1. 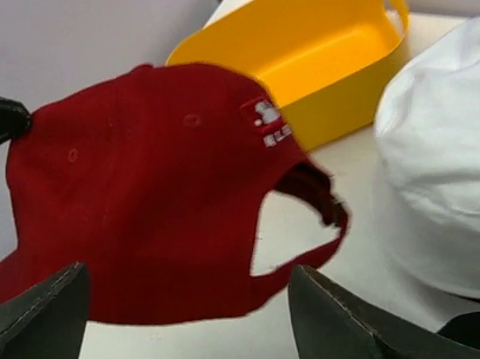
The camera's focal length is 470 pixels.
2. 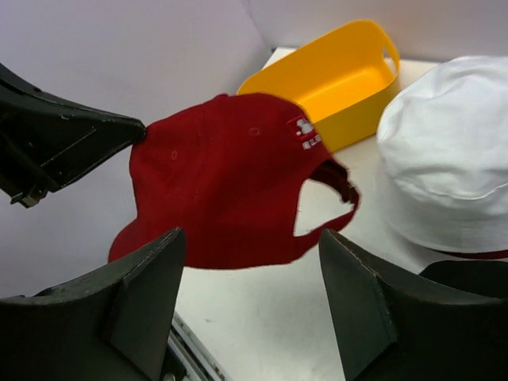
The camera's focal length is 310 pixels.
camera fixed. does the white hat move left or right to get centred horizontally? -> Left.
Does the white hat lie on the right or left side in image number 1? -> Right.
